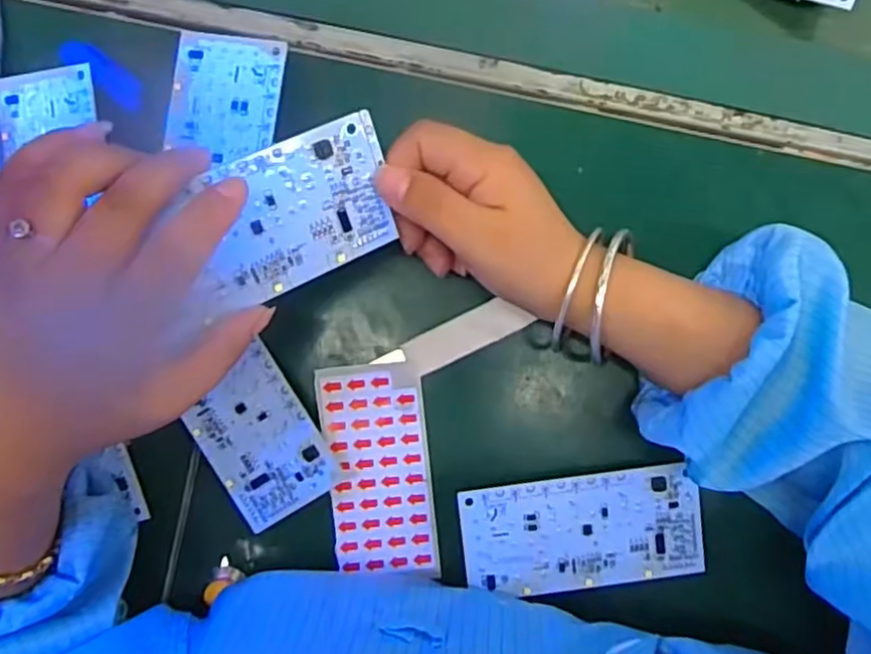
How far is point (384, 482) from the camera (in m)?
0.343
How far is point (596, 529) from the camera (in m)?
0.326
